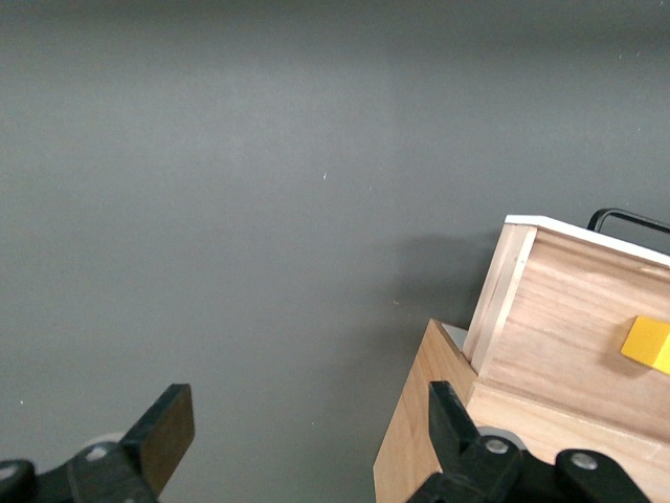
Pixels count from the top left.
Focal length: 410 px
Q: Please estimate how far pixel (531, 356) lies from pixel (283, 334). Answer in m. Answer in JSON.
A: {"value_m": 0.333}
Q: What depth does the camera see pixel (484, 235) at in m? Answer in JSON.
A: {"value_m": 0.569}
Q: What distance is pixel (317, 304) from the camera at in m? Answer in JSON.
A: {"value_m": 0.592}
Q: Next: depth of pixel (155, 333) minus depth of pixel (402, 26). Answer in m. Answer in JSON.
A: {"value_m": 0.082}
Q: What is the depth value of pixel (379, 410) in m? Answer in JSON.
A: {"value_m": 0.620}
